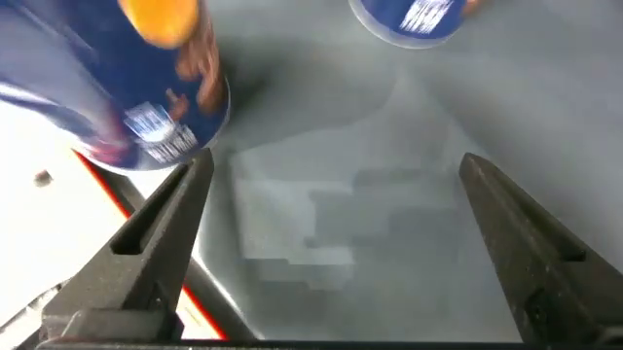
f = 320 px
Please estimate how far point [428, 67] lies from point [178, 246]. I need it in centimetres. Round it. 15 centimetres.
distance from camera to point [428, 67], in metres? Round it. 0.17 metres.
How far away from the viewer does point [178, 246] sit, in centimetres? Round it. 9 centimetres.
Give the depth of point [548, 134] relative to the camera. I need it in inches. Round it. 7 inches.
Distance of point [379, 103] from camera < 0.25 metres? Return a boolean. True
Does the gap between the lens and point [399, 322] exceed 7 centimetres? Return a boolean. True
